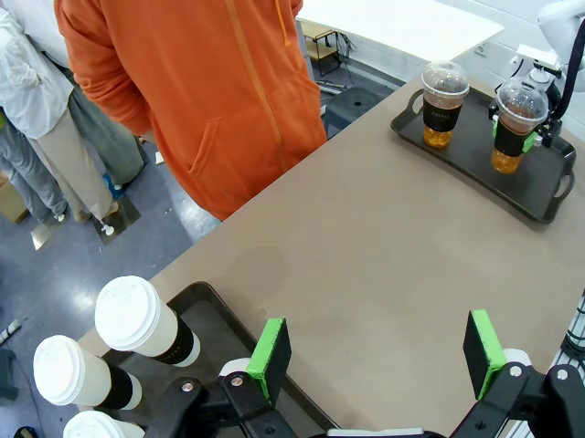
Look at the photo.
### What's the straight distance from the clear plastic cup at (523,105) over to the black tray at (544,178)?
25.7 cm

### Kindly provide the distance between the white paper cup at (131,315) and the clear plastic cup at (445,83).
60.9 cm

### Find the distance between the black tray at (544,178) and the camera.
54.6 cm

